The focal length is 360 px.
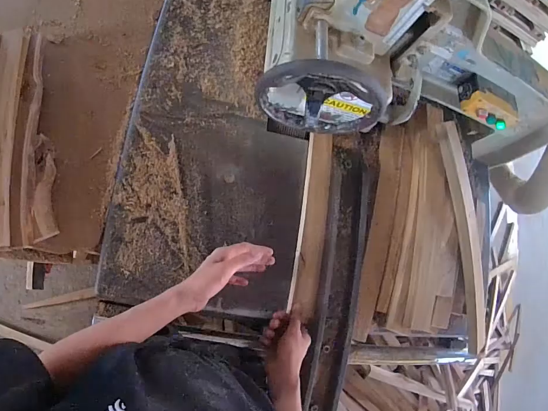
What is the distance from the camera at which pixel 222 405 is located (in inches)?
12.43

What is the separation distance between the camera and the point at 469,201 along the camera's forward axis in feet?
2.268

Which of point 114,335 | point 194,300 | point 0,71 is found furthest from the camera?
point 0,71

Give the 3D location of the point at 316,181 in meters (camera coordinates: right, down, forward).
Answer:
(0.083, -0.045, 0.696)

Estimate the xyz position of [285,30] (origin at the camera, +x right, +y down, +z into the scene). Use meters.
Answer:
(0.032, -0.314, 0.601)

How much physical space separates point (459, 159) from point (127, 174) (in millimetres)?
664

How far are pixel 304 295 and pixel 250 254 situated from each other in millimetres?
179

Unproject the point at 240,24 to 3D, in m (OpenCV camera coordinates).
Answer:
(-0.061, -0.408, 0.744)

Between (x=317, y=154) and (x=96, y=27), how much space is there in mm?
573

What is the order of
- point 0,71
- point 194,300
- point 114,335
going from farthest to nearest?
point 0,71, point 194,300, point 114,335

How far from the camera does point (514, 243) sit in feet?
6.477

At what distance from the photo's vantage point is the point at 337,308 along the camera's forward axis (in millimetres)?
655

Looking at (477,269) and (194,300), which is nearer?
(194,300)

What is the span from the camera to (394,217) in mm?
734

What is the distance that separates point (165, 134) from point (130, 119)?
78 millimetres

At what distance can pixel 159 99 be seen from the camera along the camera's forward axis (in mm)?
663

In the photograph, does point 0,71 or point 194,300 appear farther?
point 0,71

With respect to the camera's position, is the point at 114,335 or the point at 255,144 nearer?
the point at 114,335

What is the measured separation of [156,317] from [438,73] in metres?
0.731

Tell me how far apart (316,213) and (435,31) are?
406mm

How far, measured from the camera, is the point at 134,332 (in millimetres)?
429

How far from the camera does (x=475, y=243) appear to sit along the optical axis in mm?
696

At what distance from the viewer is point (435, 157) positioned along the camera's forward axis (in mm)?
716
